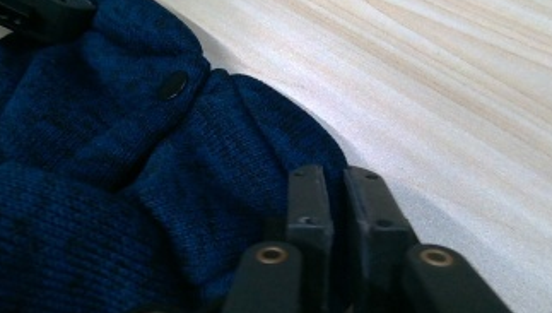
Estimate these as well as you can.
Question: Give the depth of the spot at pixel x=390, y=202 relative to the camera.
Answer: 8 cm.

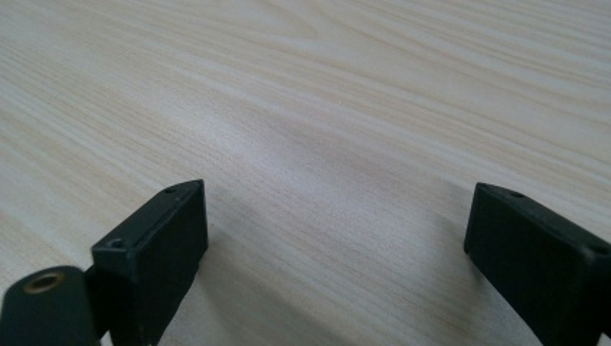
Question: Give the depth of the spot at pixel x=545, y=15 relative to the camera.
Answer: 16 cm.

